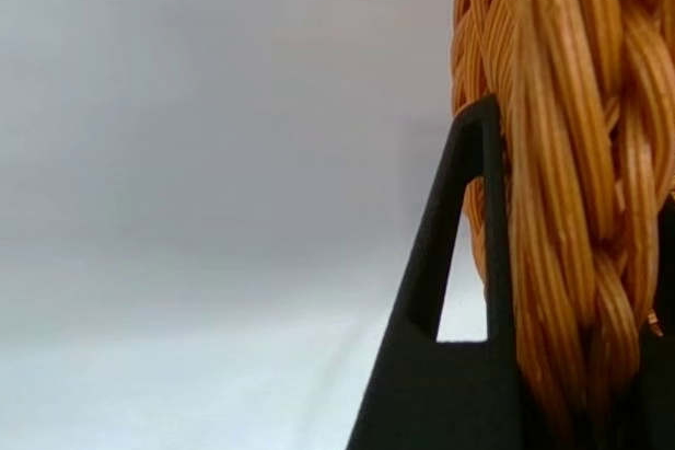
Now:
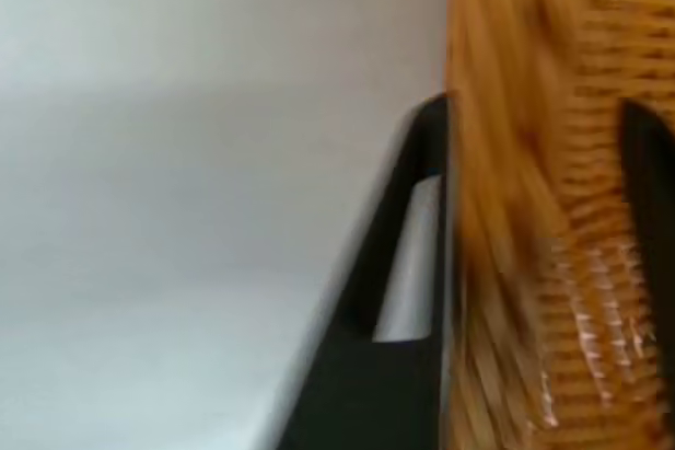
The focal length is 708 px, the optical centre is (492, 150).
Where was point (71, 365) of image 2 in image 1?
[111, 311]
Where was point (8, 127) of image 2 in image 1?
[131, 110]
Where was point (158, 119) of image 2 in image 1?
[234, 120]
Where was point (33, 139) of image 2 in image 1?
[144, 122]
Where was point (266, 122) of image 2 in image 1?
[306, 133]
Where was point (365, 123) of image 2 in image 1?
[373, 145]
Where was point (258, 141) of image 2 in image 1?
[297, 148]
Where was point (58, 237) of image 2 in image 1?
[137, 200]
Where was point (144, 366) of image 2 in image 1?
[165, 321]
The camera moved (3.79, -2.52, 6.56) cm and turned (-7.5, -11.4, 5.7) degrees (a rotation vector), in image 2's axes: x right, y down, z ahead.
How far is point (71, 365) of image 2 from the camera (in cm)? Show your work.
Match in image 1: (111, 311)
Lens distortion: small
Corrected for the turn = (111, 311) rotated by (7.5, 11.4, -5.7) degrees = (294, 234)
Parallax in x = 294 - 71 = 223 px
Pixels from centre = 294 - 492 = -198 px
Depth = (focal length × move right - pixels from centre × move ahead) / parallax = (708 × 3.79 - (-198) × 6.56) / 223 = (2683.32 - (-1298.88)) / 223 = 3982.2 / 223 = 17.9 cm
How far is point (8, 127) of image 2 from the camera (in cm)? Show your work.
Match in image 1: (131, 110)
Lens distortion: small
Corrected for the turn = (131, 110) rotated by (7.5, 11.4, -5.7) degrees = (284, 50)
Parallax in x = 284 - 8 = 276 px
Pixels from centre = 284 - 492 = -208 px
Depth = (focal length × move right - pixels from centre × move ahead) / parallax = (708 × 3.79 - (-208) × 6.56) / 276 = (2683.32 - (-1364.48)) / 276 = 4047.8 / 276 = 14.7 cm
